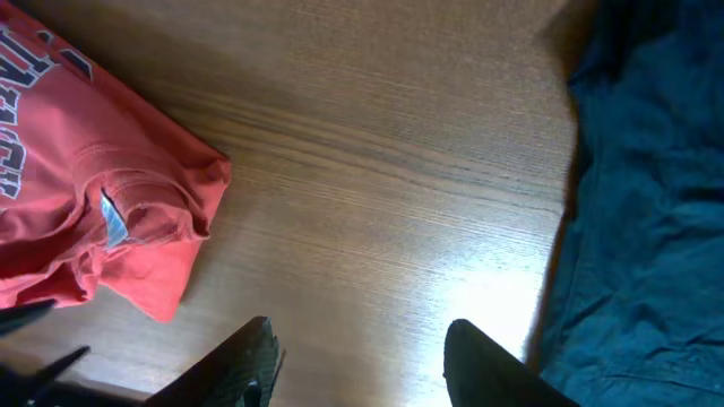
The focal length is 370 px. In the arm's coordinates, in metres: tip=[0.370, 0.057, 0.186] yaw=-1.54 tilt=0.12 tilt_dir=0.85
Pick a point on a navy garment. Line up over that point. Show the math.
Navy garment: at (631, 348)
Going straight down, the gripper lands at: (382, 160)
Gap right in the image ~ 0.204 m
Gap up in the image ~ -0.143 m
Image right, in the arm's axes = (cos(yaw), sin(yaw)) = (cos(-1.54), sin(-1.54)) = (0.031, -1.000)
Image up, in the arm's axes = (-sin(yaw), cos(yaw)) = (1.000, 0.031)
Move = gap right * image right + gap up * image up = 0.204 * (0.031, -1.000) + (-0.143) * (1.000, 0.031) = (-0.137, -0.208) m
Goal = tip + move = (0.370, 0.057) + (-0.137, -0.208) = (0.233, -0.151) m
Length of the move = sqrt((-0.137)**2 + (-0.208)**2) = 0.249 m
Lined up already (within 0.02 m)? 0.249 >= 0.02, so no
